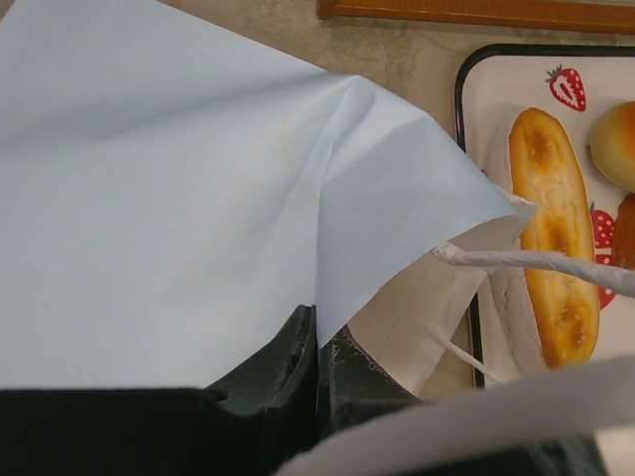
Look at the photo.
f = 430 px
The distance between the lens and pixel 282,143 is 11 inches.
The depth of pixel 287,292 exceeds that of pixel 134,416 by 10 inches.
Along the camera's viewing axis, pixel 22,208 is 12 inches out.
Relative to the camera, pixel 96,94 sits at a depth of 13 inches.
